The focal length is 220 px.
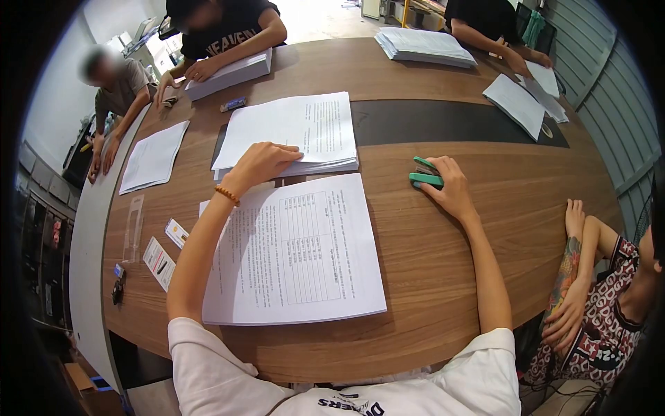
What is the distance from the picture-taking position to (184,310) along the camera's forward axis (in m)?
0.198

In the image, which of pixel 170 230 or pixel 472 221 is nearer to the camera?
pixel 472 221

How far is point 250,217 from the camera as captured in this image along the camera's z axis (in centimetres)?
32.3

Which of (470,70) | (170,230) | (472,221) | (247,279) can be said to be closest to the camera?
(247,279)

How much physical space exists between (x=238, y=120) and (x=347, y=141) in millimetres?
283

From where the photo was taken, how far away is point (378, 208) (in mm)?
376

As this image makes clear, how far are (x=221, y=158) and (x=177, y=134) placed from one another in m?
0.255

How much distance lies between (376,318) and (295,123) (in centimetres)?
41.5

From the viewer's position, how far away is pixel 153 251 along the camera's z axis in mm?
346

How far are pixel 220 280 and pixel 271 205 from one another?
149mm

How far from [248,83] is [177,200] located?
0.406 m

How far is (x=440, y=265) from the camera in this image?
0.333 metres

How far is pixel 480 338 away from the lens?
0.238m

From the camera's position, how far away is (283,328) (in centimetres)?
30.2

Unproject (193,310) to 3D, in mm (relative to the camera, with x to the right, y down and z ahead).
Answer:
(-194, 131, 207)

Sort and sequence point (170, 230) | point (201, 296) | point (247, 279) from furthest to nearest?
point (170, 230) → point (247, 279) → point (201, 296)

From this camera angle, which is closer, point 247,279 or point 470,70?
point 247,279

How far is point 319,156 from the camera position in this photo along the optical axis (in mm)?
398

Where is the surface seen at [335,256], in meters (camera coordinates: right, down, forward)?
(-0.009, 0.064, 0.297)

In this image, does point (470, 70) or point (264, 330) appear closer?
point (264, 330)

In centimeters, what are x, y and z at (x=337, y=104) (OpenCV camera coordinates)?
(-1.0, -24.6, 45.1)

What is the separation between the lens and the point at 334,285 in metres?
0.281

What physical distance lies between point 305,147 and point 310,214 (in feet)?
0.531
